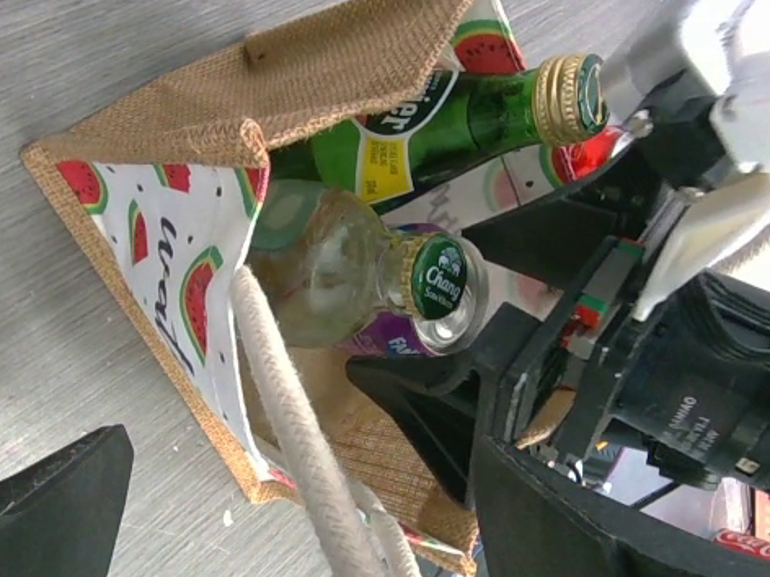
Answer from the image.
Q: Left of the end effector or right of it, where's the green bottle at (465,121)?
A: right
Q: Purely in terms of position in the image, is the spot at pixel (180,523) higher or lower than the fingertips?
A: Lower
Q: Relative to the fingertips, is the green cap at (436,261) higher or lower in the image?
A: Higher
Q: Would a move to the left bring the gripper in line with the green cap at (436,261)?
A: No
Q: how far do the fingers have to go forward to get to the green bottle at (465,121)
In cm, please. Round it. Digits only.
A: 13
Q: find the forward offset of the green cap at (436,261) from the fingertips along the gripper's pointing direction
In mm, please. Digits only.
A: 68
